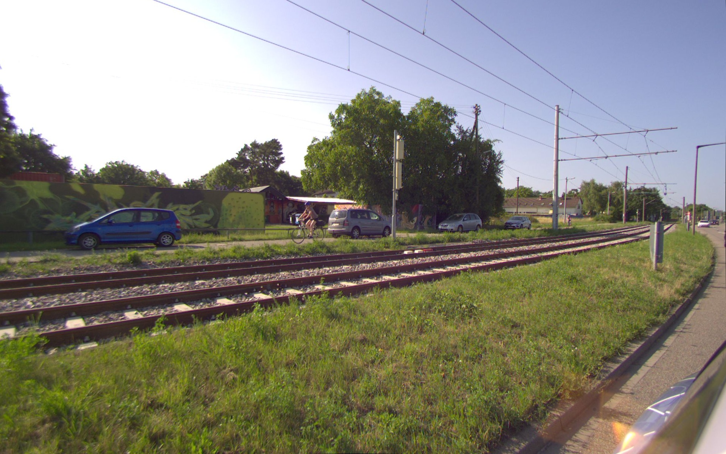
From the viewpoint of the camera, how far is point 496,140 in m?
38.1

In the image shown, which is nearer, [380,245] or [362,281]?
[362,281]

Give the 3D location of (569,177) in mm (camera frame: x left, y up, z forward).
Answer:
(-35921, 7361, 63898)

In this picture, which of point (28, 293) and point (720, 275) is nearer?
point (28, 293)

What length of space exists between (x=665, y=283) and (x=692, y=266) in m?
4.86

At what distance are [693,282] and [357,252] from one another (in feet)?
30.0

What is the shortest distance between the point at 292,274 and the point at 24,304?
4.40 meters

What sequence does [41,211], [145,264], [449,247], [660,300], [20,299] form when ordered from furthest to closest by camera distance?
[41,211] → [449,247] → [145,264] → [660,300] → [20,299]

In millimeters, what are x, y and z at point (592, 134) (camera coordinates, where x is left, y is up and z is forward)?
(-18090, 6581, 28960)

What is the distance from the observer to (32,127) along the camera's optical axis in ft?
184

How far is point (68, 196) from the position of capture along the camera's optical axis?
20.6m

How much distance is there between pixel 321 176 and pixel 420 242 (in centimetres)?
1995

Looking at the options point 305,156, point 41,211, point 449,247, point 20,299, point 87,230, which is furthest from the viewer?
point 305,156

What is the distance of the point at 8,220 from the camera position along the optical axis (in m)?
19.0

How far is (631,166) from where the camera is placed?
68503 mm

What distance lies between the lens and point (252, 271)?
855 centimetres

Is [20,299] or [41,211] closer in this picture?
[20,299]

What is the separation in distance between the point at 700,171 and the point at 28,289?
4931 cm

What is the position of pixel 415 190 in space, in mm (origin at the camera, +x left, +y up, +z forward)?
(-5382, 2900, 35217)

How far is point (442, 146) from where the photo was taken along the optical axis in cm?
3384

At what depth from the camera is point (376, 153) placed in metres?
36.3

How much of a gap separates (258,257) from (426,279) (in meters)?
5.51

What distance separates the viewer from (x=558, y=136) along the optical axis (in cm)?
3049
